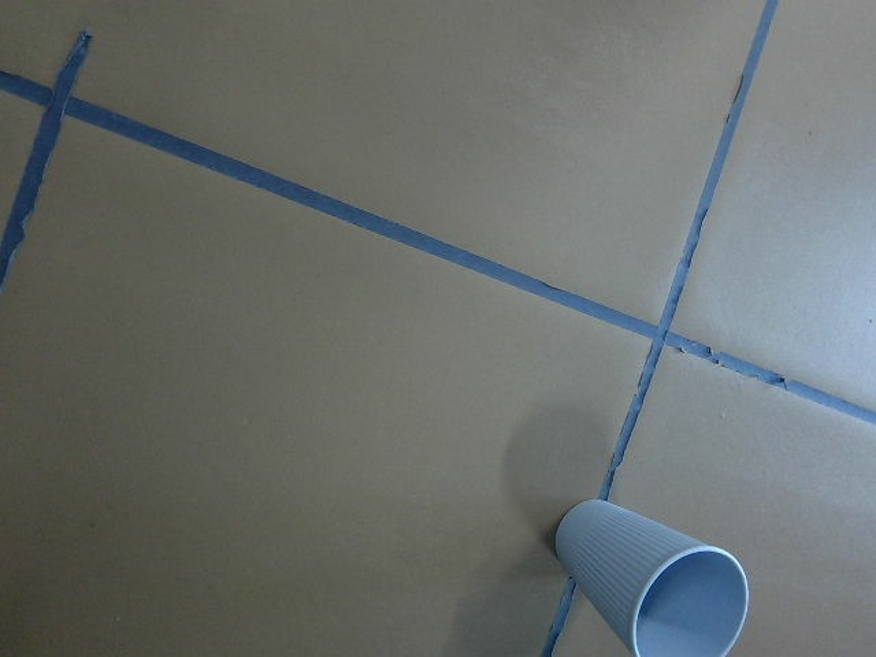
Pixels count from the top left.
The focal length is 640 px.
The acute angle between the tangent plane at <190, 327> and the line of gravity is 90°.
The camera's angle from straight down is 21°.
